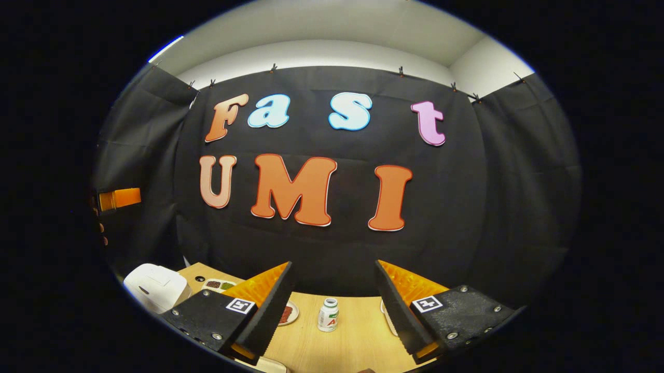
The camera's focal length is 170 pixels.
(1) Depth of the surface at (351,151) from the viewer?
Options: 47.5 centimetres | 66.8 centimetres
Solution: 66.8 centimetres
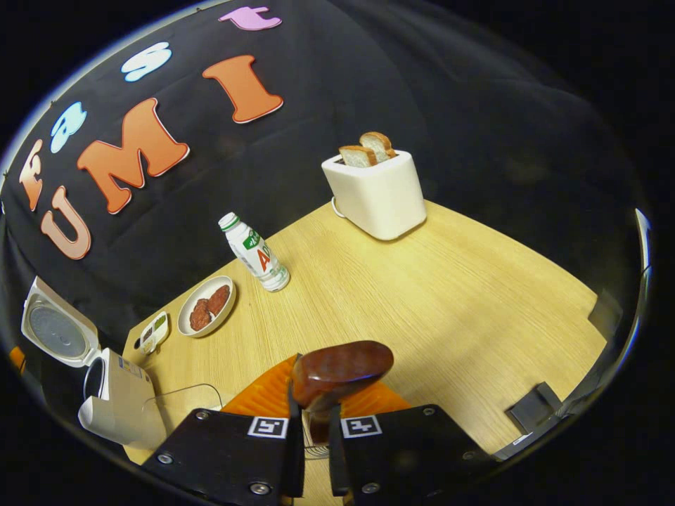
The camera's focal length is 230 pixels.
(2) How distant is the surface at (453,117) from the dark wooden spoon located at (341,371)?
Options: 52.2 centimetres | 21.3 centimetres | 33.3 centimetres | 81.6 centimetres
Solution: 81.6 centimetres
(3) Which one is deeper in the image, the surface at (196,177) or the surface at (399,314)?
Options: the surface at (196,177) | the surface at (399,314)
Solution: the surface at (196,177)
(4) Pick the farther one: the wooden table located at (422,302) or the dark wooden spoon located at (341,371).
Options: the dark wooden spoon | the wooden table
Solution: the wooden table
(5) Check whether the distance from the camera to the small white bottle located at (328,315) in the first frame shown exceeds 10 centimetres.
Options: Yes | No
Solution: Yes
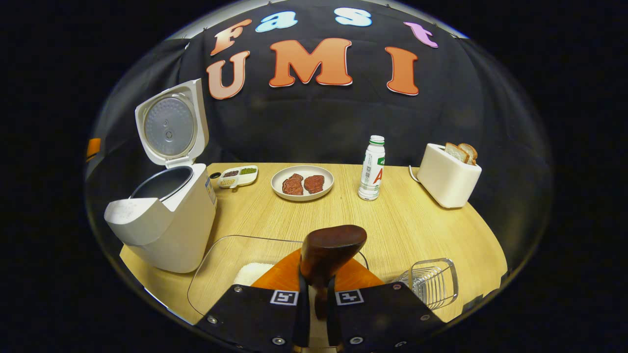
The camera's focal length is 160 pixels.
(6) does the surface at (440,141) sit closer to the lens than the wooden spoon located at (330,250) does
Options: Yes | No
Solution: No
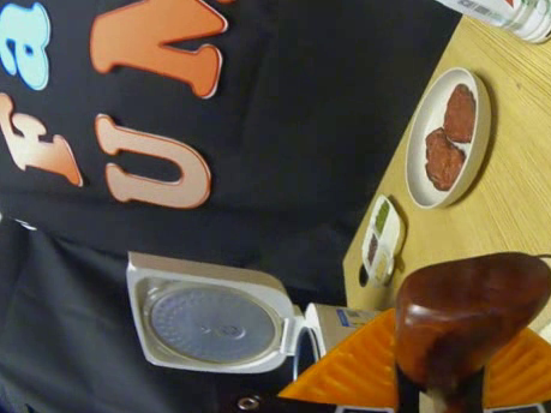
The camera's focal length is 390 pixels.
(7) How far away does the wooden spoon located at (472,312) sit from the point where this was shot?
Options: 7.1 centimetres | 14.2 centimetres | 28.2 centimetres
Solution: 7.1 centimetres
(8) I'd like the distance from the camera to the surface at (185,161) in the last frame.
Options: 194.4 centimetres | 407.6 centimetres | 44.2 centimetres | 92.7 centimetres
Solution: 92.7 centimetres
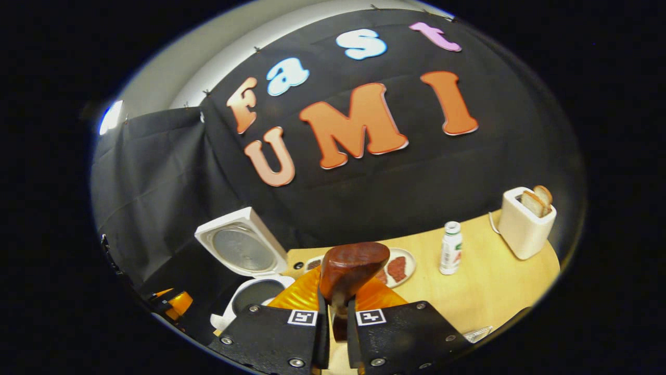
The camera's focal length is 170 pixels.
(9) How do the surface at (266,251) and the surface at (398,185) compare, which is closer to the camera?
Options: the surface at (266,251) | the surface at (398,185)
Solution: the surface at (266,251)
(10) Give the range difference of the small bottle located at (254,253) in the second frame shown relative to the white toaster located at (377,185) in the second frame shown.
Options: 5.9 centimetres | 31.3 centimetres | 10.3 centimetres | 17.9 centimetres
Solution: 5.9 centimetres
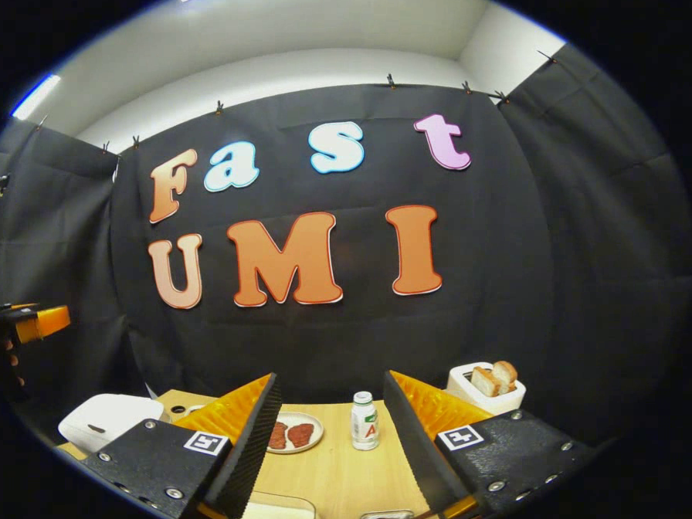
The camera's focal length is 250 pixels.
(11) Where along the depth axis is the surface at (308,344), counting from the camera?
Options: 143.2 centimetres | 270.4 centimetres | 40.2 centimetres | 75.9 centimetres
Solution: 75.9 centimetres
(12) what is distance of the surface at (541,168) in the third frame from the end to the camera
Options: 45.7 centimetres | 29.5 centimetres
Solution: 29.5 centimetres
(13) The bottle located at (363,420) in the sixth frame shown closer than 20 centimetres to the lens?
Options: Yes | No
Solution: No
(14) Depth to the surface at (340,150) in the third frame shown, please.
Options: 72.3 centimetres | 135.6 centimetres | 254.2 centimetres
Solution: 72.3 centimetres
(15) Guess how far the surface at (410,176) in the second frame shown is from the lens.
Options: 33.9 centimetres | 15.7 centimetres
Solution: 33.9 centimetres
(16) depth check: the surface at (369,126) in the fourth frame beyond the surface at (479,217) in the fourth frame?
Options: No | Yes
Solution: Yes
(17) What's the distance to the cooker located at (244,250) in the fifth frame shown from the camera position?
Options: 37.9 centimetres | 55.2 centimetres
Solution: 37.9 centimetres
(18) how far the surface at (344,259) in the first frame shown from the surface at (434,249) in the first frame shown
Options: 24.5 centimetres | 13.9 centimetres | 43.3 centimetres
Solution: 43.3 centimetres
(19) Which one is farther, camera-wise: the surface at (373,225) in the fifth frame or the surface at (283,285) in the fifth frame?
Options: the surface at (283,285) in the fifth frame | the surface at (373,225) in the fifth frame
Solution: the surface at (373,225) in the fifth frame
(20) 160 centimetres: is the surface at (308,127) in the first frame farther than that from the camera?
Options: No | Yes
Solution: No
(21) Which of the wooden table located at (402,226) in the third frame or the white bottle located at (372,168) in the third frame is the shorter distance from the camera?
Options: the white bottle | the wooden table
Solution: the wooden table
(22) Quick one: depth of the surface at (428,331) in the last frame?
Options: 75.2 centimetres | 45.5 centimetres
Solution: 75.2 centimetres
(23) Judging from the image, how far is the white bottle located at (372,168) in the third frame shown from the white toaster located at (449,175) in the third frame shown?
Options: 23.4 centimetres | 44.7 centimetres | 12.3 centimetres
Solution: 23.4 centimetres
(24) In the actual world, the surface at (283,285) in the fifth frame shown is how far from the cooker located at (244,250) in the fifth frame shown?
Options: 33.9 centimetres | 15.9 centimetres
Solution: 15.9 centimetres
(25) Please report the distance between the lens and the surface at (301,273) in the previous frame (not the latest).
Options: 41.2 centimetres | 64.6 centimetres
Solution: 64.6 centimetres
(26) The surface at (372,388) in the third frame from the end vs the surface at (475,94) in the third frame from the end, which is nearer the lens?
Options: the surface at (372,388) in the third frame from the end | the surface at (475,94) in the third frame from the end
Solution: the surface at (372,388) in the third frame from the end
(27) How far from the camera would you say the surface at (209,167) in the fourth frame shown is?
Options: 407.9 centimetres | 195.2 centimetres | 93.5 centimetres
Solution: 93.5 centimetres
